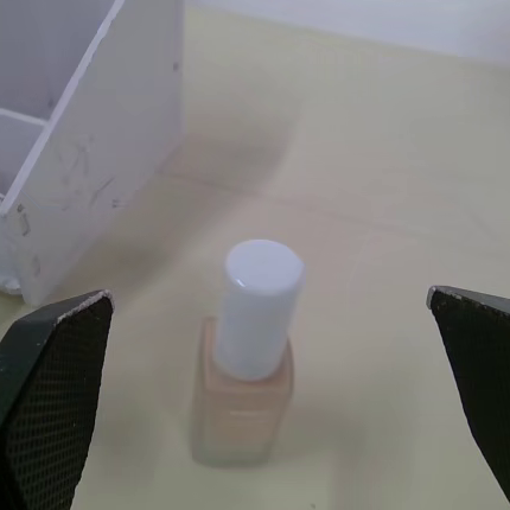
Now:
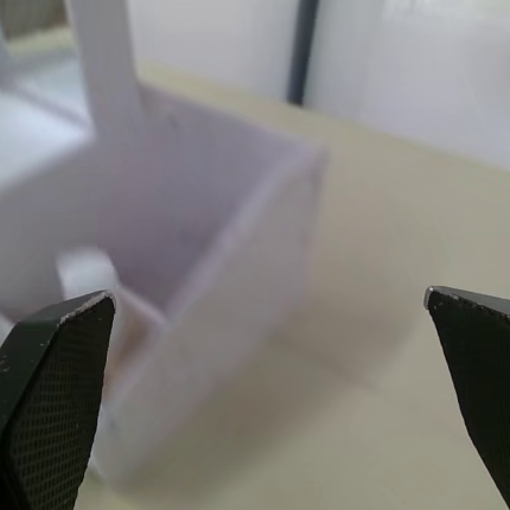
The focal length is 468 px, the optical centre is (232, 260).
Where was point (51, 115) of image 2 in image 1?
out of view
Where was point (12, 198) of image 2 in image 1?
out of view
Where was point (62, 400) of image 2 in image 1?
on the gripper
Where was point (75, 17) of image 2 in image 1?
out of view
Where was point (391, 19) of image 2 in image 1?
out of view
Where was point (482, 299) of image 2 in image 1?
on the gripper
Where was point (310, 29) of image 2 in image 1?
out of view
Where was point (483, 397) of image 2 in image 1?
on the gripper
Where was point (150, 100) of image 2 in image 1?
out of view
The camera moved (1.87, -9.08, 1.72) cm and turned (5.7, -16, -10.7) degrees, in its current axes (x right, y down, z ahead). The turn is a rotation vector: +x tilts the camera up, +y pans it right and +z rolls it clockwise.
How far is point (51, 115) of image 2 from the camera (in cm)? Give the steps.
In image 1: out of view, so can't triangulate
Estimated depth ≈ 31.7 cm
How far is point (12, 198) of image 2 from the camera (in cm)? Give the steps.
In image 1: out of view, so can't triangulate
Estimated depth ≈ 24.4 cm
